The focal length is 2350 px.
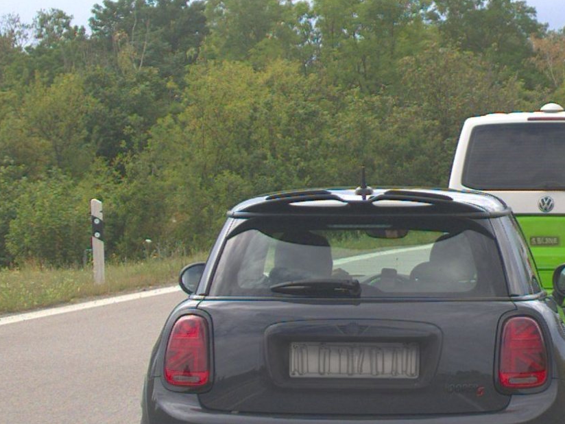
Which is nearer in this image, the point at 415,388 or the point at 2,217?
the point at 415,388

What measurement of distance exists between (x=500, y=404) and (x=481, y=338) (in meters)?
0.33

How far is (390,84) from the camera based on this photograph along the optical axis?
219ft

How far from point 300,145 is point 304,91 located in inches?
302

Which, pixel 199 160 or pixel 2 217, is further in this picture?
pixel 199 160

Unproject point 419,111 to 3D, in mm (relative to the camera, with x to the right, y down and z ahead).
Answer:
(3388, -2481, 58156)

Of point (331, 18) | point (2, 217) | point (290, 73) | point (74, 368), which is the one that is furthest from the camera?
point (331, 18)

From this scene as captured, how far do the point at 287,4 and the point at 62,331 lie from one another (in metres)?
49.3

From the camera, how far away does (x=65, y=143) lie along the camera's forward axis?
188 feet

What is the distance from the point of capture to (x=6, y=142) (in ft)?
182

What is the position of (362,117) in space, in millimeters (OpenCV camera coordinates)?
(2073, -2426, 60931)

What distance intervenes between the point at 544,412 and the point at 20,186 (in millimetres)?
42559

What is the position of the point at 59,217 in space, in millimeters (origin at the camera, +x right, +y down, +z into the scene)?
(-4431, 97, 47009)

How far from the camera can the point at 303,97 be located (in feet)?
178

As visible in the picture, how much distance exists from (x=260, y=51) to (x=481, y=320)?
5961 cm

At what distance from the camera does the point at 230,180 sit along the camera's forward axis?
54095mm

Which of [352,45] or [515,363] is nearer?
[515,363]

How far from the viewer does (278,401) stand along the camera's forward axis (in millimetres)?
8562

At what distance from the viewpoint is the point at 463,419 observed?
28.2ft

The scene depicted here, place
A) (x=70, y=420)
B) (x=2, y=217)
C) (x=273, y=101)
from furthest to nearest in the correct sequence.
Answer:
(x=273, y=101), (x=2, y=217), (x=70, y=420)

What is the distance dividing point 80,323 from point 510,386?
557 inches

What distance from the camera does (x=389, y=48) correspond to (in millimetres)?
67244

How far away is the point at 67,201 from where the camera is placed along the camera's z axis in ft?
156
